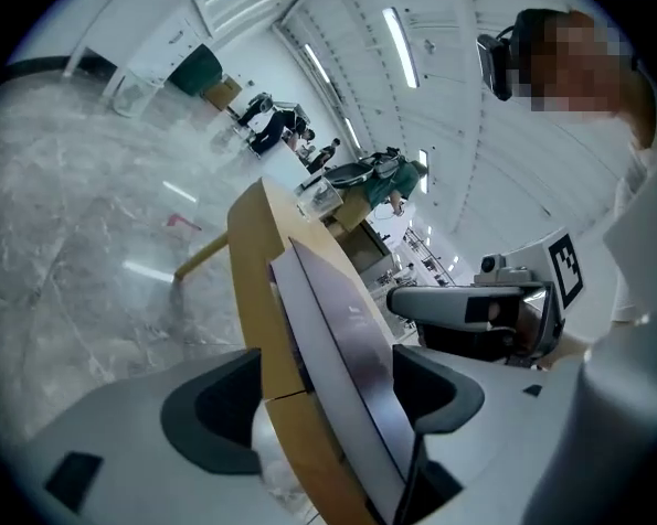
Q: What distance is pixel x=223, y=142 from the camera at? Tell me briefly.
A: The distance between the lens and pixel x=223, y=142 is 165 centimetres.
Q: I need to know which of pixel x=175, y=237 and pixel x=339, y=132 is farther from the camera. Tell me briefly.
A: As for pixel x=175, y=237 and pixel x=339, y=132, the farther away is pixel x=339, y=132.
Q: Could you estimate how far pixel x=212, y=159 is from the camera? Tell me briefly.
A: Pixel x=212, y=159 appears at a camera distance of 116 centimetres.
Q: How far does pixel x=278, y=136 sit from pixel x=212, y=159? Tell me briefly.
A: The actual distance between pixel x=212, y=159 and pixel x=278, y=136 is close to 211 centimetres.
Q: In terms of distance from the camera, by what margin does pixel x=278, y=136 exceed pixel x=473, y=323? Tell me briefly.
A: How much farther pixel x=278, y=136 is than pixel x=473, y=323 from the camera: 259 centimetres.
